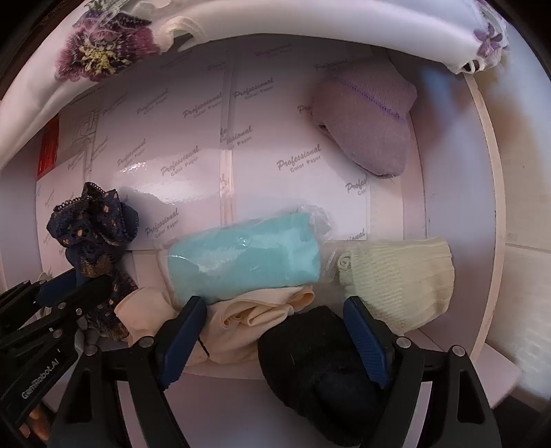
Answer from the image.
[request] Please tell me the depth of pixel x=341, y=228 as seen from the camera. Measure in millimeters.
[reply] 349 mm
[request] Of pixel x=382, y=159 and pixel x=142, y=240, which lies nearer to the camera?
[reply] pixel x=382, y=159
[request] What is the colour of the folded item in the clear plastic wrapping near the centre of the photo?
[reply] The folded item in the clear plastic wrapping is light turquoise blue.
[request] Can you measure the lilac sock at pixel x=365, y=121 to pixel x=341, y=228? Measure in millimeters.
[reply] 154 mm
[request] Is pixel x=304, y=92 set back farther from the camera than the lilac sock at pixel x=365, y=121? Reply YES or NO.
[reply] YES
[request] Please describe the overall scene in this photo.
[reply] The photo looks down into an open drawer or box that holds several folded or bundled fabric items. The bottom is lined with white paper on which the words "Professional Color Paper" are printed repeatedly. White fabric with a purple floral pattern spans the top of the view, and black gripper parts are visible along the lower edge.
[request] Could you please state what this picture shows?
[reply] The picture shows a gripper positioned over an open, paper-lined compartment containing several small bundles of fabric in various colours.
